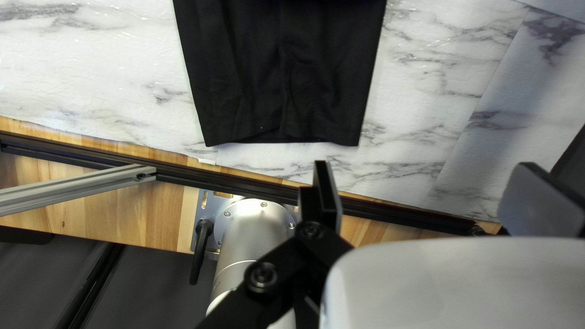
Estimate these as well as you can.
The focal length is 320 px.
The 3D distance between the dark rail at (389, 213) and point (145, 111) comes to 36.2 cm.
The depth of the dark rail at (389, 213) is 47.1 cm.
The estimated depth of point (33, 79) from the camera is 37.4 cm.
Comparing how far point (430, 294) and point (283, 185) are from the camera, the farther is point (283, 185).
